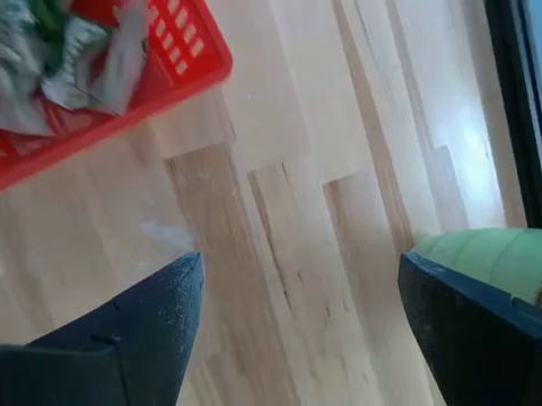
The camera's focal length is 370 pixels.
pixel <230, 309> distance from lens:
22.0 centimeters
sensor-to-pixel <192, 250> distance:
21.1 centimeters
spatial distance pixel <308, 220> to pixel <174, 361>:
16.5 centimeters
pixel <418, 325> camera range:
9.5 centimeters
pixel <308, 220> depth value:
23.9 centimeters
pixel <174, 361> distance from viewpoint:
8.3 centimeters
